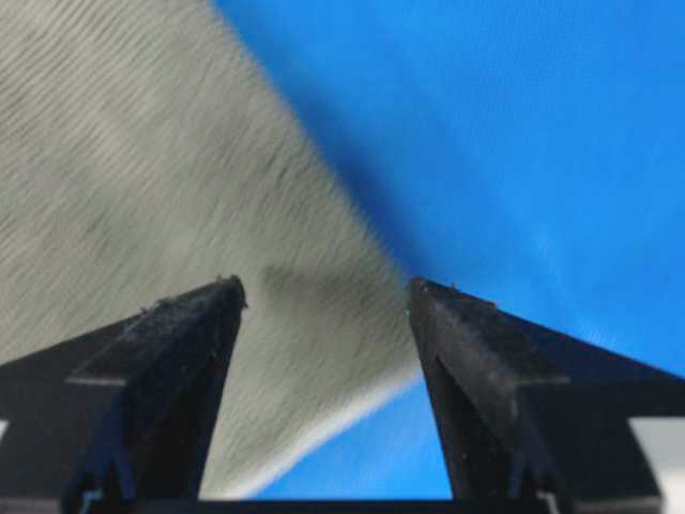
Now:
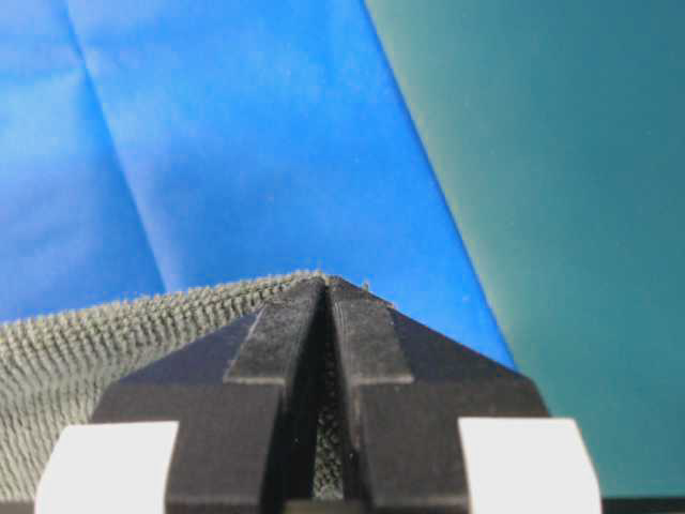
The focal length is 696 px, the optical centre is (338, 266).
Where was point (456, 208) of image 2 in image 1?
out of view
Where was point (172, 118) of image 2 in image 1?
out of view
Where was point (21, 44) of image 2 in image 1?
out of view
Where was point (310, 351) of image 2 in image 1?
on the gripper
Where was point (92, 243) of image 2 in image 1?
out of view
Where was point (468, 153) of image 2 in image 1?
out of view
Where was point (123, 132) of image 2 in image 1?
out of view
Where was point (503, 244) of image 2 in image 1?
out of view
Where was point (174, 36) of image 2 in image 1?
out of view
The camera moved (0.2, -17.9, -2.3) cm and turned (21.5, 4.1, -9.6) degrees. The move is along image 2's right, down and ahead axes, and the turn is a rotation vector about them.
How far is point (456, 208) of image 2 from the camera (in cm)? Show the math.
In image 1: out of view, so can't triangulate
Estimated depth: about 30.9 cm
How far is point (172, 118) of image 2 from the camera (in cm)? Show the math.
In image 1: out of view, so can't triangulate
Estimated depth: about 29.3 cm
